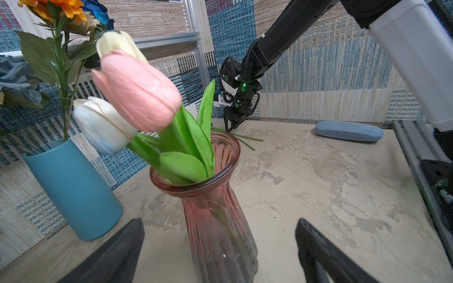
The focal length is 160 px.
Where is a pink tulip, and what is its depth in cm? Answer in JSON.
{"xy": [142, 93], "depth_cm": 8.0}
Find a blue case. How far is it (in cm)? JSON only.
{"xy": [350, 131], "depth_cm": 46.1}
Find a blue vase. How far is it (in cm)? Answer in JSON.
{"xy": [77, 191], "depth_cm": 32.8}
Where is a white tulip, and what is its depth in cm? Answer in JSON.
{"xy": [109, 133], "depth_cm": 11.4}
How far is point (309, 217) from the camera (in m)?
0.31
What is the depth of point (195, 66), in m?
0.81
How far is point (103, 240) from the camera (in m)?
0.37
